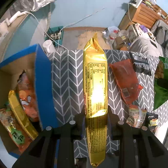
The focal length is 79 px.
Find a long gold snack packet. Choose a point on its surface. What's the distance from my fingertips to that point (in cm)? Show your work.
Where the fingertips would meet: at (95, 107), depth ≈ 13.1 cm
Long gold snack packet: at (95, 80), depth ≈ 8.7 cm
Forward = object depth − fingertip depth = 8.7 − 13.1 = -4.4 cm
Right of the fingertips ≈ 0.0 cm
Down from the fingertips ≈ -4.2 cm
Total distance = √(forward² + right² + down²) = √((-4.4)² + 0.0² + (-4.2)²) = 6.1 cm
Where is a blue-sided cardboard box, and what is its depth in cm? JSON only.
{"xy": [44, 80], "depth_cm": 16.5}
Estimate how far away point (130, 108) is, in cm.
22.8
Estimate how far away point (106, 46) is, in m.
1.09
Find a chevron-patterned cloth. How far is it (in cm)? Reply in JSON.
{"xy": [66, 77], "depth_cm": 23.4}
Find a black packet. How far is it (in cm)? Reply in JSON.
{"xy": [140, 63], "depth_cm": 25.9}
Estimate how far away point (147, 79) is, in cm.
29.3
